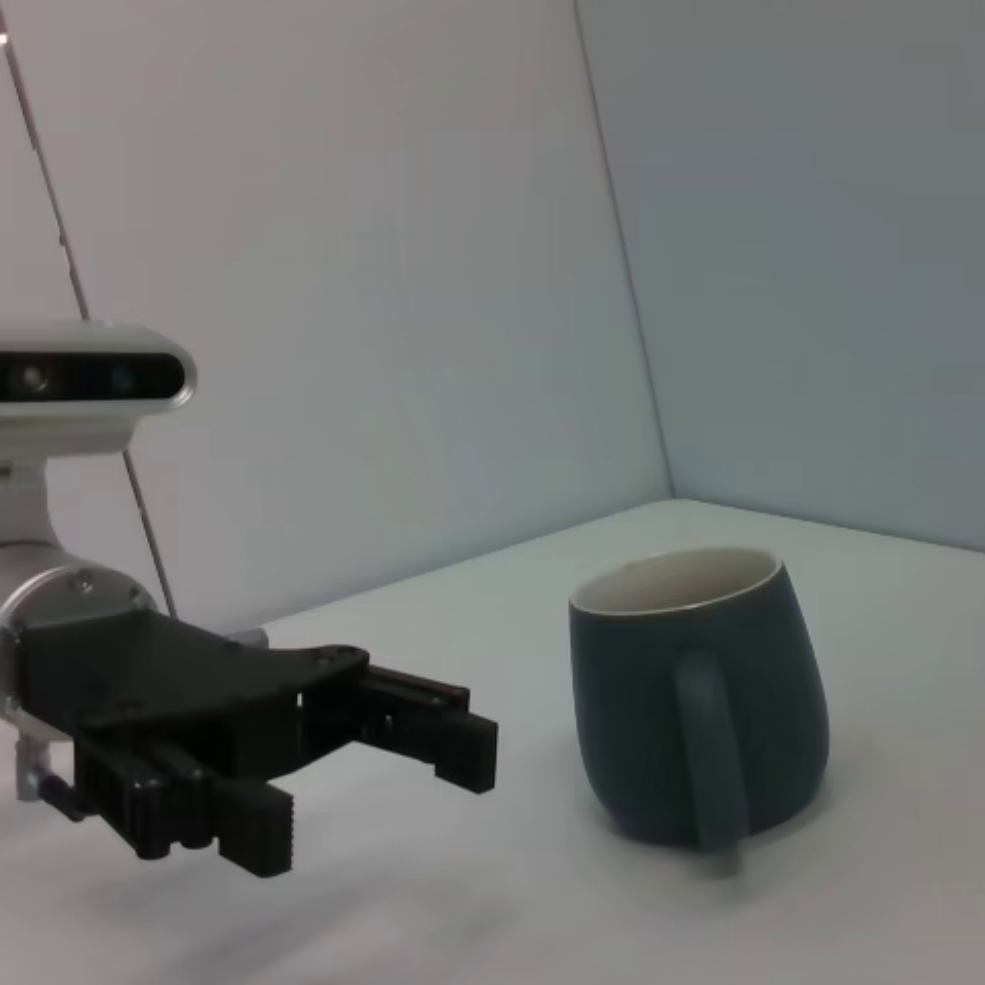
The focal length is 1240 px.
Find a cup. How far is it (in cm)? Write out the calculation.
Pixel: (700, 698)
Endpoints: (576, 725), (818, 677)
Span in pixels = sqrt((818 - 576)^2 + (725 - 677)^2) = 247 px
Physical span ≈ 8.9 cm
Distance from the camera = focal length * physical span / span in pixels = 1240 * 8.9 / 247 = 44.7 cm
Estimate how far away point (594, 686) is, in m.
0.440
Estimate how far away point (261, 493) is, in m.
0.828
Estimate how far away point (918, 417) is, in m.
0.707
